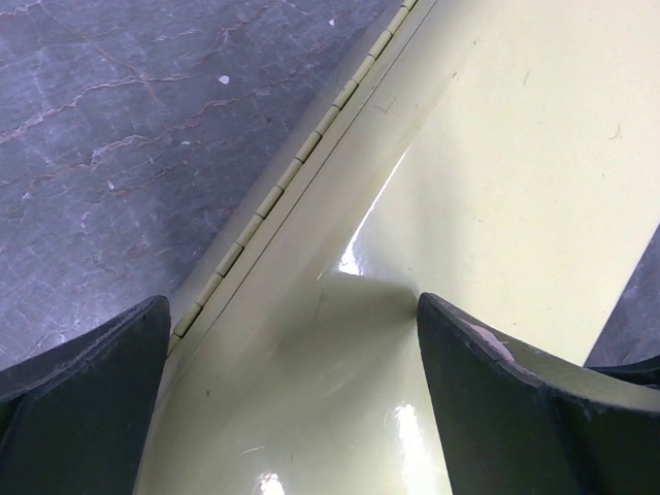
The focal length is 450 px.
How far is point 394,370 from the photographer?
0.150m

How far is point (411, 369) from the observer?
0.505ft

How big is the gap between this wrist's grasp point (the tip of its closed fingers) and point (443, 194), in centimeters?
6.3

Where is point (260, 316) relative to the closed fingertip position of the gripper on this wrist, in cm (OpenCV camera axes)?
(-0.7, 0.1, -2.2)

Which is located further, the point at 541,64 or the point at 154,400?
the point at 541,64

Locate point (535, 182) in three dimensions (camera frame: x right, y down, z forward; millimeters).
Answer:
(76, -24, 172)

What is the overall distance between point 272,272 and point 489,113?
0.305 ft

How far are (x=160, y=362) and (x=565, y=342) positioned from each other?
6.28 inches

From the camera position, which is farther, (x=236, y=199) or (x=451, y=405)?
(x=236, y=199)

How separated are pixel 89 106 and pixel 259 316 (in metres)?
0.247

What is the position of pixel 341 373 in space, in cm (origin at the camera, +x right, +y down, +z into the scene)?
(0.3, 4.0, 14.1)

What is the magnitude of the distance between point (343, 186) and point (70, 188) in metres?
0.236

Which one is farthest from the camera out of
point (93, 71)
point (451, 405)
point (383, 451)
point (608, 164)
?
point (93, 71)

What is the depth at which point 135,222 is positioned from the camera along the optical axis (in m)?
0.301

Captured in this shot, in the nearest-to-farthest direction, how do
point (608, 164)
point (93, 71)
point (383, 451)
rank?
1. point (383, 451)
2. point (608, 164)
3. point (93, 71)

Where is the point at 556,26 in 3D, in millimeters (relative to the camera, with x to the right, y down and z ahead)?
(82, -80, 168)

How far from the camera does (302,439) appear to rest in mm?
137

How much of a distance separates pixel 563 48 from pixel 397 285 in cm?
11.0

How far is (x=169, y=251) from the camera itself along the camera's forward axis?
0.309 metres

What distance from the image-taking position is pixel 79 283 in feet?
0.952

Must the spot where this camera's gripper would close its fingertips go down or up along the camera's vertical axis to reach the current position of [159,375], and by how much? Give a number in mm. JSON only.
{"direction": "down", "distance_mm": 20}

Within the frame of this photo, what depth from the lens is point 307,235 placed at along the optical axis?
13.2cm

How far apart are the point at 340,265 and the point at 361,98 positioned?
52 millimetres

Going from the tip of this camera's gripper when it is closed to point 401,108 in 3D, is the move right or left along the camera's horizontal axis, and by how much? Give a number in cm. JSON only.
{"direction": "right", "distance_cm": 3.5}

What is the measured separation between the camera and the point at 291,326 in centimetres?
13.1

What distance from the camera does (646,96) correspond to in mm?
200

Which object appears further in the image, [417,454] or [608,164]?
[608,164]
